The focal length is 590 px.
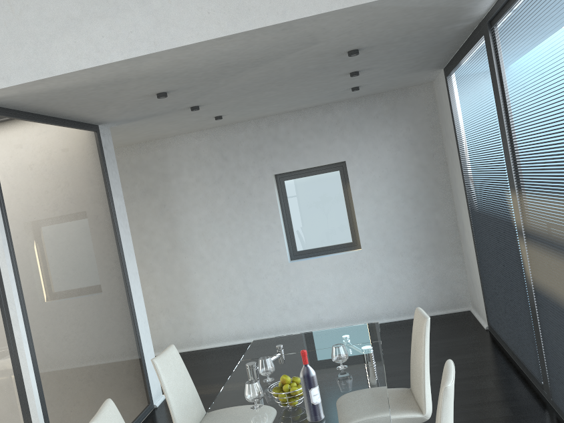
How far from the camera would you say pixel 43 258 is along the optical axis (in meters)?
4.14

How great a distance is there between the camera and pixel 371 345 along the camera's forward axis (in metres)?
3.73

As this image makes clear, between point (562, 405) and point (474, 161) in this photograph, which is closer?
point (562, 405)

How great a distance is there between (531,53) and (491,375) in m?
2.73

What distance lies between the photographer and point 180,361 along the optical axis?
372cm

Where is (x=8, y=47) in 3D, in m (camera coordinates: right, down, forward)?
(-1.61, -0.96, 3.46)

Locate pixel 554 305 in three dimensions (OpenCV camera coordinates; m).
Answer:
(1.64, 0.57, 3.61)

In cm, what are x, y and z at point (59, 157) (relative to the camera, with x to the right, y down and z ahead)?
(-176, -43, 463)

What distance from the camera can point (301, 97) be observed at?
20.3ft

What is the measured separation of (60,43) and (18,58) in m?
0.28

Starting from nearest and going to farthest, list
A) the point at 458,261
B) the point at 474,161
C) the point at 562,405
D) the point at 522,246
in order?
the point at 562,405 → the point at 522,246 → the point at 474,161 → the point at 458,261

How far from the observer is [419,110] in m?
6.97

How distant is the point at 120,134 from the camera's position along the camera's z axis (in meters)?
6.33

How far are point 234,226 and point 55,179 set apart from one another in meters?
3.08

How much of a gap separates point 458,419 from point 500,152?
193cm

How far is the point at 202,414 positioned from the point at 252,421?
0.99 m

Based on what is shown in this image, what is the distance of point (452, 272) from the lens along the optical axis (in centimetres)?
703

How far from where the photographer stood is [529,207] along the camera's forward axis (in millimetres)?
3776

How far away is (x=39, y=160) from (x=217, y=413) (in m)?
2.41

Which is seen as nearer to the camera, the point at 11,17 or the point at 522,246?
the point at 11,17

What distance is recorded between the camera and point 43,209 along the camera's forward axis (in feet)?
14.0

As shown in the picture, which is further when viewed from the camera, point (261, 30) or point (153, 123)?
point (153, 123)

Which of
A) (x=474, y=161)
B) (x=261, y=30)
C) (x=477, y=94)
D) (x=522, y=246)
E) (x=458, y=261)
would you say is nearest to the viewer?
(x=261, y=30)
